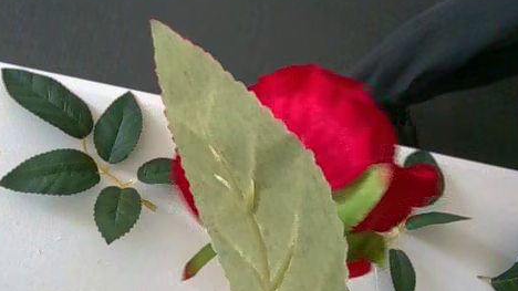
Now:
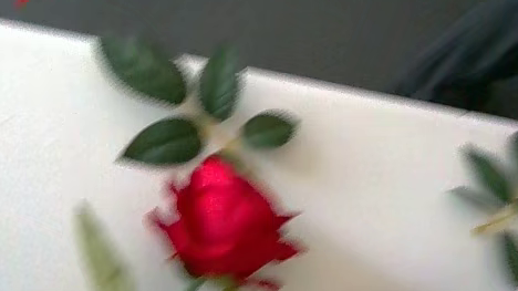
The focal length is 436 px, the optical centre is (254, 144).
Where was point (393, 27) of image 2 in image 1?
[320, 49]
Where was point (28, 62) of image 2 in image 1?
out of view
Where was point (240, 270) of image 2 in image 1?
moved
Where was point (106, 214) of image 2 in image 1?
out of view
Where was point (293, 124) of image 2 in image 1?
hidden
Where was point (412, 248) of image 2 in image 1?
hidden
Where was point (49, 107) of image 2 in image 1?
out of view
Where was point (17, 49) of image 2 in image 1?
out of view
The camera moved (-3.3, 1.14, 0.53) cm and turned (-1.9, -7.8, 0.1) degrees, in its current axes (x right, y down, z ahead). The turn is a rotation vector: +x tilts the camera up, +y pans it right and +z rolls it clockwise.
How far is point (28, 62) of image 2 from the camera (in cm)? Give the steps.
Same point in image 1: out of view, so can't triangulate
Estimated depth ≈ 29.6 cm
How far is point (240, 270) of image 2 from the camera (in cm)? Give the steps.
Same point in image 1: it moved, so can't triangulate
Estimated depth ≈ 23.3 cm
